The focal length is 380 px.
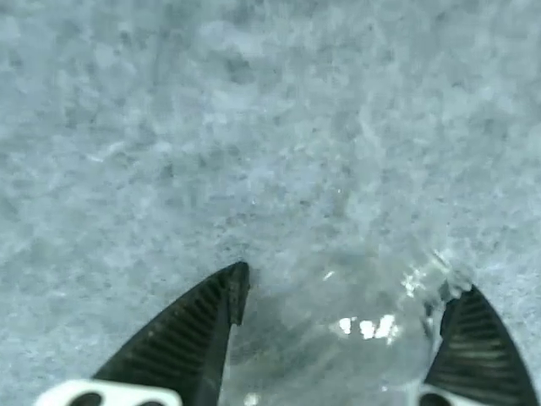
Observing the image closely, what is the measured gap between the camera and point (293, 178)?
0.10 metres

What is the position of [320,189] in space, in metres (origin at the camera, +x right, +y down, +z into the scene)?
(0.011, -0.004, 0.106)

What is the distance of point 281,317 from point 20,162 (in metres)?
0.09

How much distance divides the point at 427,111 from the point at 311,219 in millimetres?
42

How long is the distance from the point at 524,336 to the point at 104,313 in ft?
0.49

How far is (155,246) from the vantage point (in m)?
0.11

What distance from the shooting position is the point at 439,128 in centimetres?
10.1

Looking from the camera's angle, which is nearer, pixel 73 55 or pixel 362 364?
pixel 73 55

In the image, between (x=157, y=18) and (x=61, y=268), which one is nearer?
(x=157, y=18)

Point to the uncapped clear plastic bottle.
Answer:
(363,347)

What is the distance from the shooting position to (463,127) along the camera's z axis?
10.1 centimetres

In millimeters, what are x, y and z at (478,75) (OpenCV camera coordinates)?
(50, -32, 95)

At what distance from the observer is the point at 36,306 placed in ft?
0.38

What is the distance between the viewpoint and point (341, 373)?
0.14m

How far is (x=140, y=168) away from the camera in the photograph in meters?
0.10

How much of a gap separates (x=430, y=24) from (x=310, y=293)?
0.08m

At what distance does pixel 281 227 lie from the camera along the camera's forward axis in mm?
111

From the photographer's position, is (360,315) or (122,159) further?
(360,315)
